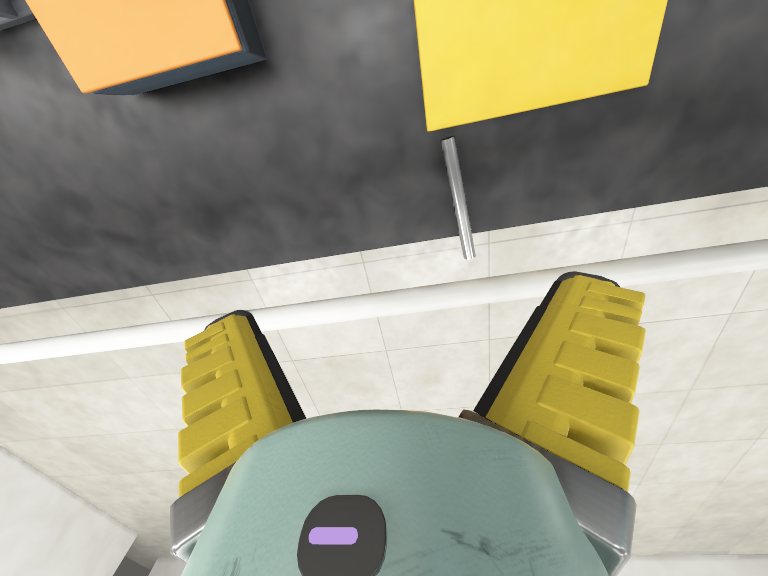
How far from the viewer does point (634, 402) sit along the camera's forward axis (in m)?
1.871

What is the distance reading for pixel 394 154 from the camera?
336mm

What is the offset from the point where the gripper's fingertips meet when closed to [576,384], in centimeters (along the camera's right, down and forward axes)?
(3.5, 0.6, -5.6)

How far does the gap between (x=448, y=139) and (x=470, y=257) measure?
14.7 cm

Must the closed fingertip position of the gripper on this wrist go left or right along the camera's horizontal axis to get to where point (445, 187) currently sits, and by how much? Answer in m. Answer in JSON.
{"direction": "right", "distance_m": 0.069}

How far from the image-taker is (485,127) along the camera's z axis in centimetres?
31.7

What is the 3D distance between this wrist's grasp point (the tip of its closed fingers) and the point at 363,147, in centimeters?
28.1

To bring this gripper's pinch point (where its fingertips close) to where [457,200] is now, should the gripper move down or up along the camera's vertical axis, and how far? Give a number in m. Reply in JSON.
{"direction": "up", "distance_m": 0.119}

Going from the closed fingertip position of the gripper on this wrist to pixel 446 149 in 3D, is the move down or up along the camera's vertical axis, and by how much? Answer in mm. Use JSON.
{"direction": "up", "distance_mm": 166}

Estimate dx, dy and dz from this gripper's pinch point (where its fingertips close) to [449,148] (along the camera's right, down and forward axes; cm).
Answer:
(6.6, -16.7, 19.8)

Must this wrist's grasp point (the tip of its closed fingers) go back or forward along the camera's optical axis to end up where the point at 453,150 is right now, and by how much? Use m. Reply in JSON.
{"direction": "forward", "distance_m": 0.200}

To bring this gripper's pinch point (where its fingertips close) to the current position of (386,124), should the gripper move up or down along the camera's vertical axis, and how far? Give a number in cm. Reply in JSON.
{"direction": "up", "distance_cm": 19.5}

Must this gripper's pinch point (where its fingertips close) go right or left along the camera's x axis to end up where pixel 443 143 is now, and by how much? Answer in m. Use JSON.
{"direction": "right", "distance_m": 0.059}

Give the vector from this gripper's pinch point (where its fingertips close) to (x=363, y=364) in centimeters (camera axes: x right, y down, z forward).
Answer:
(-13.4, 46.3, 168.8)

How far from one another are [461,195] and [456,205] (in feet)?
0.042

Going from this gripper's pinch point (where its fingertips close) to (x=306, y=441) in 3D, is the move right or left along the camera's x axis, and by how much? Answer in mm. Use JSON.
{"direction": "left", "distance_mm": 17}

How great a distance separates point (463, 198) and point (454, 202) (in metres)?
0.011

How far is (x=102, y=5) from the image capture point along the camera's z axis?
0.760 ft

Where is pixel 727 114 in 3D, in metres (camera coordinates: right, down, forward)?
(0.357, -0.180, 0.300)

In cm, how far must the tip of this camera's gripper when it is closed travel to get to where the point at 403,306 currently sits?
17.1
